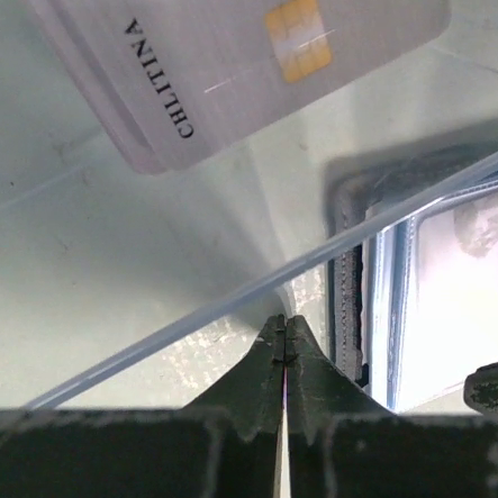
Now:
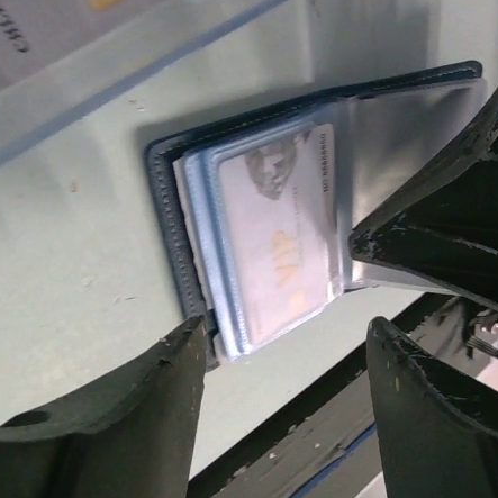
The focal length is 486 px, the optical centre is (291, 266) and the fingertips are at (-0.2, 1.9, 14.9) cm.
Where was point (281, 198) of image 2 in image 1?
[488, 255]
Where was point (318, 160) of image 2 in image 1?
out of view
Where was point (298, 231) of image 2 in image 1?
out of view
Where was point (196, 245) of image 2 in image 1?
[367, 299]
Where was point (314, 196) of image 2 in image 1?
out of view
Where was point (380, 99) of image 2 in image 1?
out of view
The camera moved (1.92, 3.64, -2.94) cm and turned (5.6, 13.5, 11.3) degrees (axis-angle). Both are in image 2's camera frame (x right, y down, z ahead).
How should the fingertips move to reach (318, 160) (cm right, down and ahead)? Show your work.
Match in image 1: out of view, so can't triangulate
Depth by eye: about 19.7 cm
Right of the camera = (x - centre x) * depth / focal length = (318 - 291) * 19.7 / 486 = 1.1 cm
Down from the camera = (y - centre y) * depth / focal length = (160 - 266) * 19.7 / 486 = -4.3 cm
Offset = (right, down, depth) - fingertips = (1.1, -4.3, 19.7) - (-0.2, 1.9, 14.9) = (1.3, -6.2, 4.8) cm
Between the fingers? no
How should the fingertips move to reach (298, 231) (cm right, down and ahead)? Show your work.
Match in image 1: out of view, so can't triangulate
Depth by eye: about 20.3 cm
Right of the camera = (x - centre x) * depth / focal length = (298 - 291) * 20.3 / 486 = 0.3 cm
Down from the camera = (y - centre y) * depth / focal length = (231 - 266) * 20.3 / 486 = -1.5 cm
Offset = (right, down, depth) - fingertips = (0.3, -1.5, 20.3) - (-0.2, 1.9, 14.9) = (0.5, -3.4, 5.4) cm
Between the fingers? no
